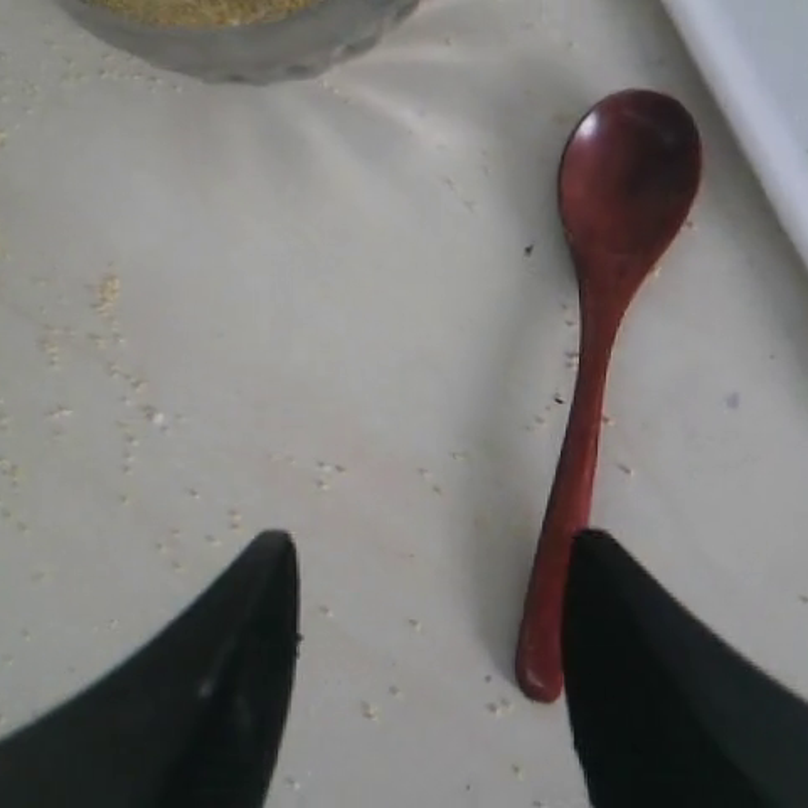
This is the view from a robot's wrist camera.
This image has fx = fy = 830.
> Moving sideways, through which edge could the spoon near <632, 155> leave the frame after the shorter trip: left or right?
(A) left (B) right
(B) right
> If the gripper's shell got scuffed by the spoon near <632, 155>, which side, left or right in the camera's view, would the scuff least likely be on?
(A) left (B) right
(A) left
